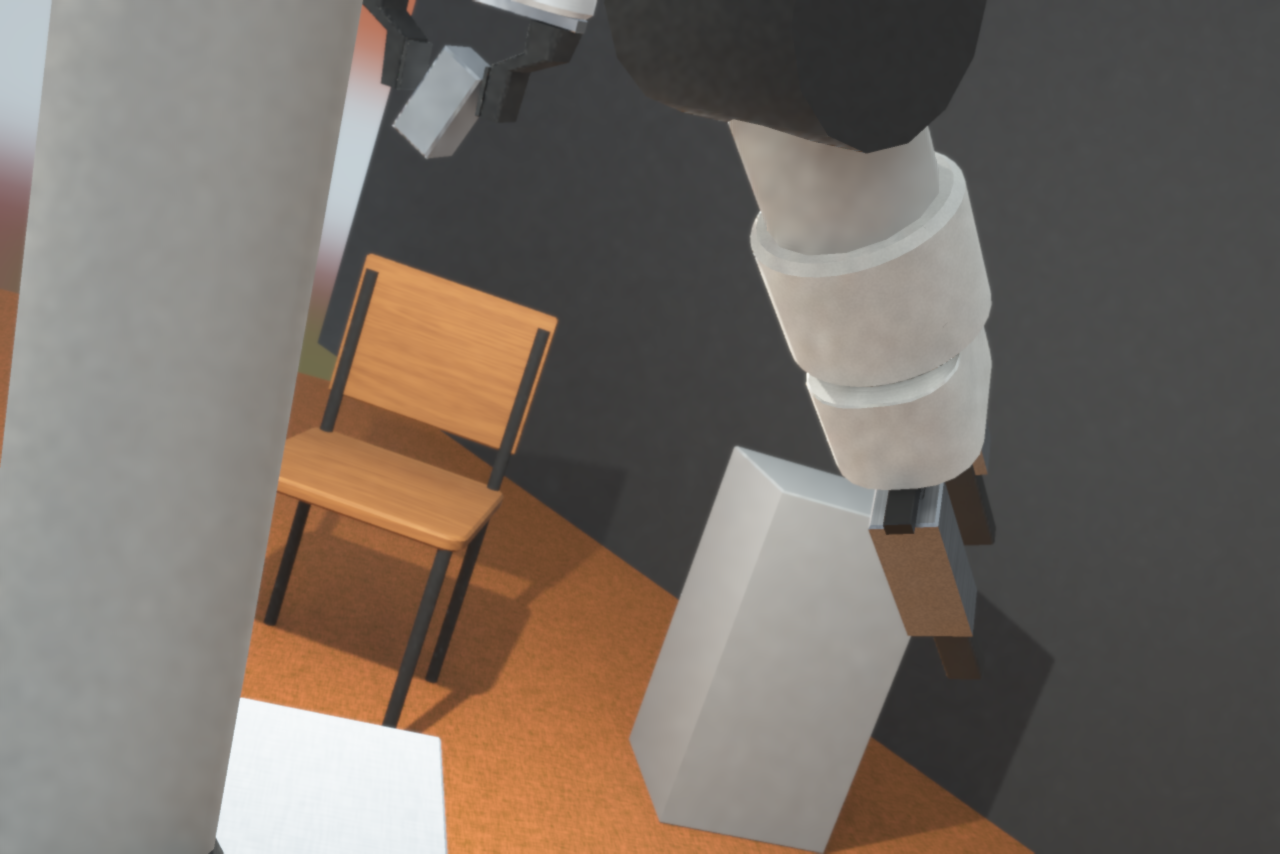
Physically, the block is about 54 mm in length.
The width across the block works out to 31 mm.
